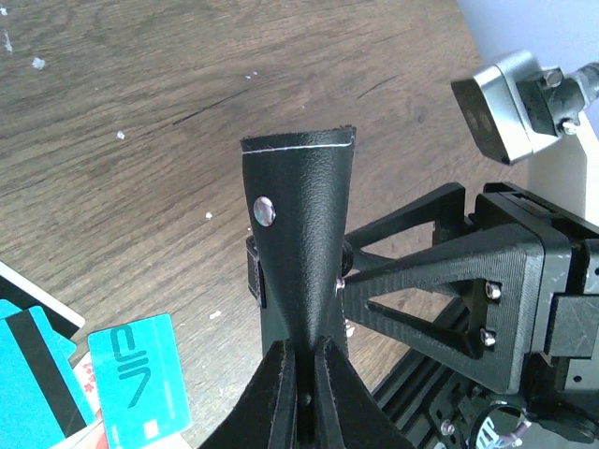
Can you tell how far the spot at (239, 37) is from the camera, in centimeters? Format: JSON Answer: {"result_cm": 31.9}
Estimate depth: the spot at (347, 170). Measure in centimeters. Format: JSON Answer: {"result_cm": 8.2}
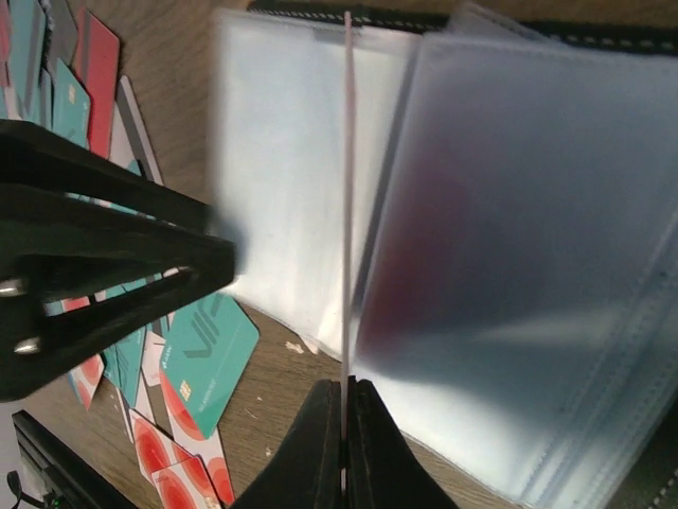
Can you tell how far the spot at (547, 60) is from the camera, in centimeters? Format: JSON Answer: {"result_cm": 8.2}
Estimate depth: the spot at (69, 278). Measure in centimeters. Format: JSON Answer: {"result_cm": 14.6}
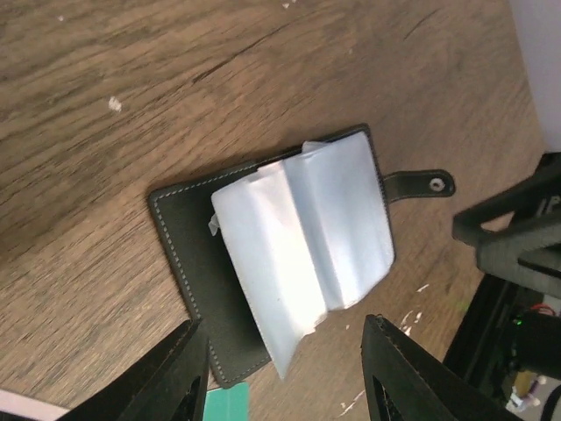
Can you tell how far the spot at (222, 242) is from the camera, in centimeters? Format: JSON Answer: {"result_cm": 17.0}
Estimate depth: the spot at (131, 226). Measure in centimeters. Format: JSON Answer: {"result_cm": 14.9}
